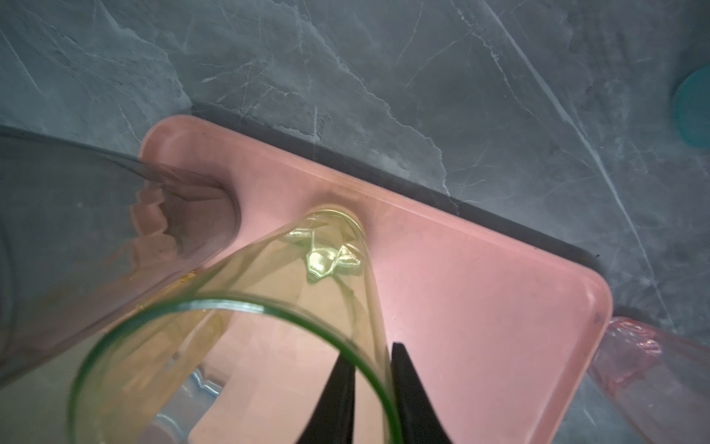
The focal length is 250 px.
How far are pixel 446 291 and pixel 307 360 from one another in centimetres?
13.0

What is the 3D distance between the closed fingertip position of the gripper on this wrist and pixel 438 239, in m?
0.124

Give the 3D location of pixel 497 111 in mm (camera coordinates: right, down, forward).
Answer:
(101, -75, 192)

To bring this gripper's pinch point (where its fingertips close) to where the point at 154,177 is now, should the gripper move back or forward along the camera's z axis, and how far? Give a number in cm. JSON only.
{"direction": "forward", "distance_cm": 2.4}

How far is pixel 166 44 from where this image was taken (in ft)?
0.602

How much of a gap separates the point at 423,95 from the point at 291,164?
0.363 feet

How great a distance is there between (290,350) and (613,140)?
30.6cm

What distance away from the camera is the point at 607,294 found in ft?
0.650

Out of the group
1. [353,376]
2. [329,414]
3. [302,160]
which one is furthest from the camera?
[302,160]

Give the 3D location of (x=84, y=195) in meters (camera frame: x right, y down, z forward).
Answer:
(-0.093, -0.007, 0.082)

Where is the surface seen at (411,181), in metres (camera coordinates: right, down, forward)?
(0.036, -0.026, 0.199)

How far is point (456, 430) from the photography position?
0.224m

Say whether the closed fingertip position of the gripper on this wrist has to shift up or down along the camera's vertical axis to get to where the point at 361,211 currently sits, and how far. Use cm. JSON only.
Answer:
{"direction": "up", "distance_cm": 5.5}

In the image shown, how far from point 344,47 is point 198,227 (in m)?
0.153

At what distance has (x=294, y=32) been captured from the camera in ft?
0.601

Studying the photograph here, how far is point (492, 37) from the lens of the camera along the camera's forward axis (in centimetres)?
18.5

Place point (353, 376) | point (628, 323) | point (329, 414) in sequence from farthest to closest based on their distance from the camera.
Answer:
1. point (628, 323)
2. point (353, 376)
3. point (329, 414)

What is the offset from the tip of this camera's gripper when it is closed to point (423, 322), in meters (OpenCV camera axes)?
(0.048, 0.032, 0.115)

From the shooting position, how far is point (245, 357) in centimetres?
21.3

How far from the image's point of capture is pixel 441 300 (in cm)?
20.8

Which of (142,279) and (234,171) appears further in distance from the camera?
(234,171)

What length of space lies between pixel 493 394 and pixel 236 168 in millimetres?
278

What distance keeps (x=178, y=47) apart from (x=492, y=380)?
355mm

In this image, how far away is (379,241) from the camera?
0.201 m

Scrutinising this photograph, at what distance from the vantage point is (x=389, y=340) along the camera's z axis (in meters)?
0.212

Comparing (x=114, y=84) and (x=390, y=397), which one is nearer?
(x=390, y=397)
